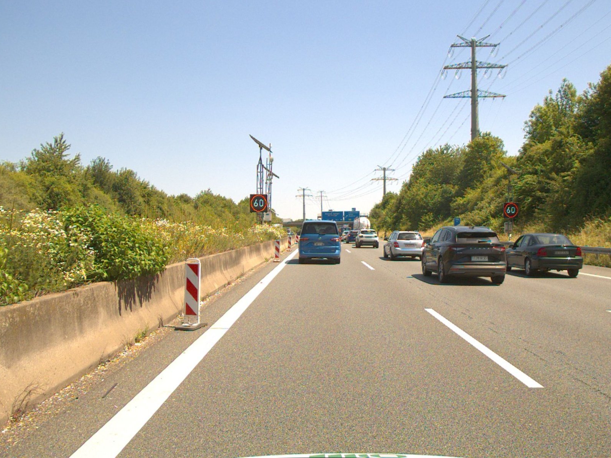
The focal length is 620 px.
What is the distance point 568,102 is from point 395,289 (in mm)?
54086

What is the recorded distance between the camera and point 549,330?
914cm

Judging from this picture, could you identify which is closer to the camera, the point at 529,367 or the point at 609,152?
the point at 529,367

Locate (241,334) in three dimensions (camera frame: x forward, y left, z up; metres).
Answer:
(8.89, 0.92, -1.44)

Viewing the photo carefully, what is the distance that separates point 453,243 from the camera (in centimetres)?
1712

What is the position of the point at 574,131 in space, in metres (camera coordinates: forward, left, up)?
(50.27, -22.25, 7.71)

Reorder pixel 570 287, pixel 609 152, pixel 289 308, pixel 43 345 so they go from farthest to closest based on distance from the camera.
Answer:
pixel 609 152, pixel 570 287, pixel 289 308, pixel 43 345

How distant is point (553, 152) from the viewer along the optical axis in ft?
157

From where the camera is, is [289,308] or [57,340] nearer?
[57,340]

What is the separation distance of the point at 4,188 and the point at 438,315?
167 feet

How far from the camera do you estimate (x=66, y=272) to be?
6.83 meters

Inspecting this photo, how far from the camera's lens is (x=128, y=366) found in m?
6.85

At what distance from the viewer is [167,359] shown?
7.22 metres

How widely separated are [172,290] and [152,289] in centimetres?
125

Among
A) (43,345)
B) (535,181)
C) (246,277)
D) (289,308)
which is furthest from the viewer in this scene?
(535,181)

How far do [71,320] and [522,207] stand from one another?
49.7 m

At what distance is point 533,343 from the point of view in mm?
8279

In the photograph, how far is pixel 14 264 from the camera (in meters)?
6.63

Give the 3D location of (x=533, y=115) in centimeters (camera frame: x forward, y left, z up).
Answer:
(6428, -2405, 1146)

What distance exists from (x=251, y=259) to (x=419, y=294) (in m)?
10.6

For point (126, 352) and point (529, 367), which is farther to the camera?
point (126, 352)

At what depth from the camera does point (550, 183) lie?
44.0m

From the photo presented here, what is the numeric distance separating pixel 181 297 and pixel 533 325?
618 cm
